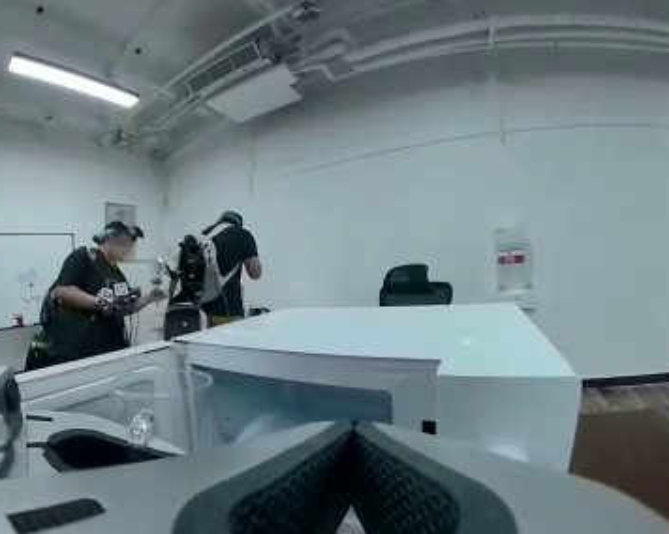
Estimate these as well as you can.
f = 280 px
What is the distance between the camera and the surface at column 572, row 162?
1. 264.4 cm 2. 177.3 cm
2
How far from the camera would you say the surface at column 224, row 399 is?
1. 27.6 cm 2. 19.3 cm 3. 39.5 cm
3
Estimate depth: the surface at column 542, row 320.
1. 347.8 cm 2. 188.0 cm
2
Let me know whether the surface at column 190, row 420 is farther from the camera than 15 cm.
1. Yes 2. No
1
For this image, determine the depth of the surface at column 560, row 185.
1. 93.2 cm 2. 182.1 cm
2
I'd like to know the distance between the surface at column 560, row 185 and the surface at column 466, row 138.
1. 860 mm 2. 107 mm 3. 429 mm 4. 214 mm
1
